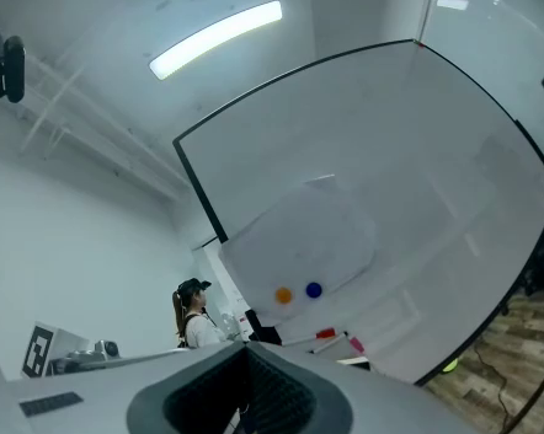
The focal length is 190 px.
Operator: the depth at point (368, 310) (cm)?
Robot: Approx. 31.7 centimeters.
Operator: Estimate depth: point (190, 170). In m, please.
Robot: Approx. 0.509 meters.
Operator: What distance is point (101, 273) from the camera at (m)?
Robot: Approx. 1.215 meters.
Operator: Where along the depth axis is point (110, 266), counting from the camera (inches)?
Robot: Approx. 53.2 inches.
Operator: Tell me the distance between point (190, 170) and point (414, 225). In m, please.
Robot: Approx. 0.578 meters.
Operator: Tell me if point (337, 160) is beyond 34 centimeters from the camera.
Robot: Yep.
